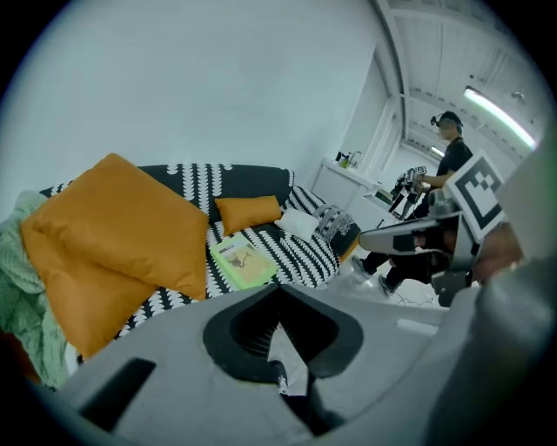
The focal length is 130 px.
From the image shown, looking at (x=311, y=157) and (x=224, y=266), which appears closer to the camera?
(x=224, y=266)

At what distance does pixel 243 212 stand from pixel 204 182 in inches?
9.28

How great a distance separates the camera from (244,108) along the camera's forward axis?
0.519 metres

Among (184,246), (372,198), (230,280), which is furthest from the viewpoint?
(372,198)

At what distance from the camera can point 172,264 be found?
295 mm

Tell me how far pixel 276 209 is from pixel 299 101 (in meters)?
0.709

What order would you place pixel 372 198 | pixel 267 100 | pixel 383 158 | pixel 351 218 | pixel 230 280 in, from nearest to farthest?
pixel 230 280 < pixel 267 100 < pixel 351 218 < pixel 372 198 < pixel 383 158

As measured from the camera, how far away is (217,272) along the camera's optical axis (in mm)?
446

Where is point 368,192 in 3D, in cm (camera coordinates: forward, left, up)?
(106.3, -82.3, 24.9)

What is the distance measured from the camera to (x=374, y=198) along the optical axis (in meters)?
1.251

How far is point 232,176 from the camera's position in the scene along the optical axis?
0.649 metres

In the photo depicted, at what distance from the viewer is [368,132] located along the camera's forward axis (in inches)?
69.17

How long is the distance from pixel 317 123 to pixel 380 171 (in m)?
3.641

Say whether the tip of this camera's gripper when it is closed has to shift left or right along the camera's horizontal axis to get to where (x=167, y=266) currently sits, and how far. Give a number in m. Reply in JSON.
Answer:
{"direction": "left", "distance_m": 0.307}

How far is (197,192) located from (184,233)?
0.791ft

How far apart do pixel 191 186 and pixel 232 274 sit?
426 millimetres

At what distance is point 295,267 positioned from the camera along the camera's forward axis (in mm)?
571

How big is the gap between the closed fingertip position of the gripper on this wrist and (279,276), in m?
0.438

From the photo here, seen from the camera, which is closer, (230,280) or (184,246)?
(184,246)

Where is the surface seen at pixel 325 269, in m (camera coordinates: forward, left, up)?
(0.629, -0.235, -0.253)

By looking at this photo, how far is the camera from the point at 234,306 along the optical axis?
0.069 meters

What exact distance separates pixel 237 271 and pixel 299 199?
0.658m

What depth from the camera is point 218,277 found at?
0.433m

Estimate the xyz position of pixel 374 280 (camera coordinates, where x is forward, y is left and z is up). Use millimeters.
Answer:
(1197, -1061, -677)

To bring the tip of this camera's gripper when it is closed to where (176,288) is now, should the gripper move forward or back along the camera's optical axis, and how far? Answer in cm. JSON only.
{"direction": "forward", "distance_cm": 19.0}

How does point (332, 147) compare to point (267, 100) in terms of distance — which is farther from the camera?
point (332, 147)

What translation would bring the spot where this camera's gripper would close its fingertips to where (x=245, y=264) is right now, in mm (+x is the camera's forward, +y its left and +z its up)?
(368, 134, -115)
